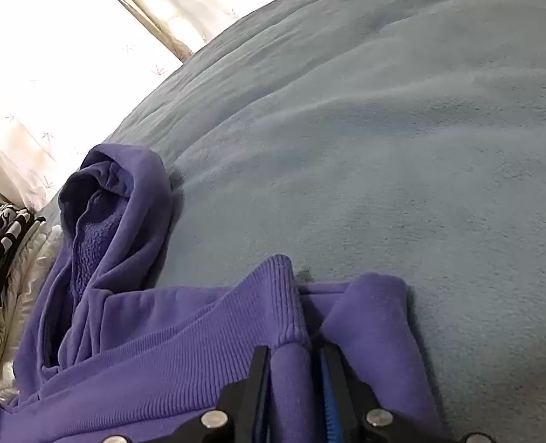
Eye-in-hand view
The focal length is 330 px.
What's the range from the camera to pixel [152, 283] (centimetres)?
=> 22.4 centimetres
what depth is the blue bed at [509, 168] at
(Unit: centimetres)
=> 11.4 centimetres
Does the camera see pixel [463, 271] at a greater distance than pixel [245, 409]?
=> Yes
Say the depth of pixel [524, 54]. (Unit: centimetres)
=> 14.7 centimetres
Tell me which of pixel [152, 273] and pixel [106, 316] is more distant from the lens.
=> Pixel [152, 273]
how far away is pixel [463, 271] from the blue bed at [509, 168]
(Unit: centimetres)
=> 5.4 centimetres
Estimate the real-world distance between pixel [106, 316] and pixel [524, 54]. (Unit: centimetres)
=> 31.5 centimetres
